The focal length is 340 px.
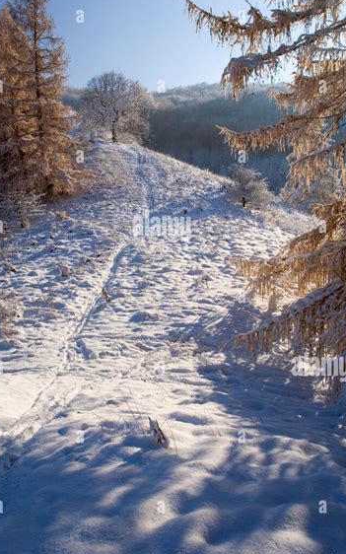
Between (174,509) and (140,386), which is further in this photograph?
(140,386)

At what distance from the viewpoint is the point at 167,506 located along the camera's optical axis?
9.32ft

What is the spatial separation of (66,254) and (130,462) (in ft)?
32.3

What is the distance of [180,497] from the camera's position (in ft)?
9.68

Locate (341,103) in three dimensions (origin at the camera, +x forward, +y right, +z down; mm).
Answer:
(4643, 2354, -2433)

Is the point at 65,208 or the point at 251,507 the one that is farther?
the point at 65,208

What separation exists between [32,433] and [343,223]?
5.45 m

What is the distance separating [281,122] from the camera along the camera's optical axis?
490 cm

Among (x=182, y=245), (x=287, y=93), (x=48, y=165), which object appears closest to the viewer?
(x=287, y=93)

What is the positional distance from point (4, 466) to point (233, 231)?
1354cm

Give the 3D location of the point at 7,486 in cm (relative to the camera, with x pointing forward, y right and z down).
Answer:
(319, -152, 190)

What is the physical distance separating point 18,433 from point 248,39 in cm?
568

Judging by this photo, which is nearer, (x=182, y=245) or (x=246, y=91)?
(x=246, y=91)

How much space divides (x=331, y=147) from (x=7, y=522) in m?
5.60

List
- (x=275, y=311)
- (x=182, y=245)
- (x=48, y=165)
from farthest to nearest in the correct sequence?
(x=48, y=165) → (x=182, y=245) → (x=275, y=311)

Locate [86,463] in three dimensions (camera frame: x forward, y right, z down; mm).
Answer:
(3389, -845, 1790)

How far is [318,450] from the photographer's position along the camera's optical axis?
153 inches

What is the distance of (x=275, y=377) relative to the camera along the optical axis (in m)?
6.10

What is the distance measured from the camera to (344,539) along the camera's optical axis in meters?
2.70

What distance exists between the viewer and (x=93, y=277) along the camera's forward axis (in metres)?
10.6

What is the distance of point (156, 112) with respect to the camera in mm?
73602

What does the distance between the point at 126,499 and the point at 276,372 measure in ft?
13.2

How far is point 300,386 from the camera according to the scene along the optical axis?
5766 millimetres
